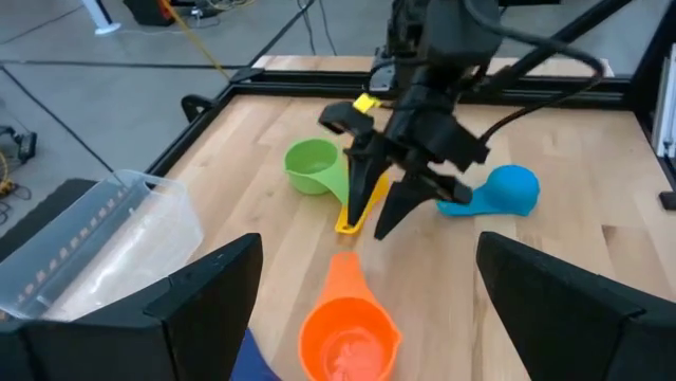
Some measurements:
With respect to the picture, does the orange measuring cup at (351, 337) head down or up to reach the green cup at (315, 163)? -> Up.
Which lateral side of the green cup at (315, 163), as seen in the photo, are the fingertips on? -> Right.
Seen from the camera, does the orange measuring cup at (351, 337) appear closer or farther than the green cup at (315, 163)? -> Closer.
